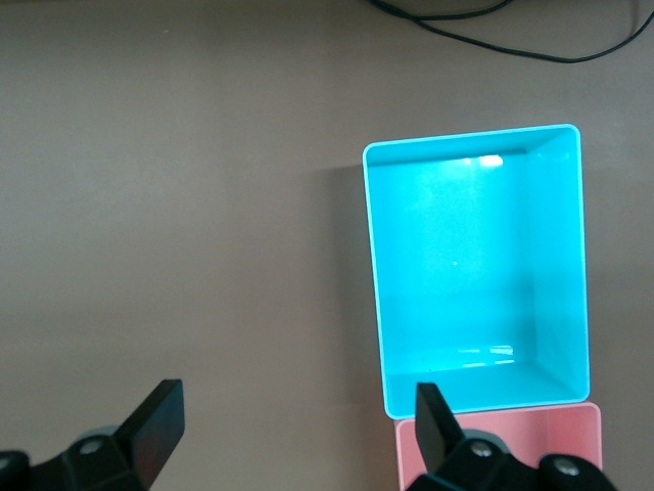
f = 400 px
**Say the depth of point x=581, y=131. [inches] Just the number.**
21

**What depth does the camera see point x=514, y=286 at, in inches? Just the number.**
21

**If I'm looking through this camera, how far away is point x=336, y=134, in inches? Just the number.**
21

**Compute the depth of point x=370, y=79 in camera coordinates. [inches] Just the number.**
21

**Distance of point x=290, y=283 from the lens, in inches? Just the number.**
22

**What is the distance between the camera and point x=604, y=309, in inches? Just the number.**
22

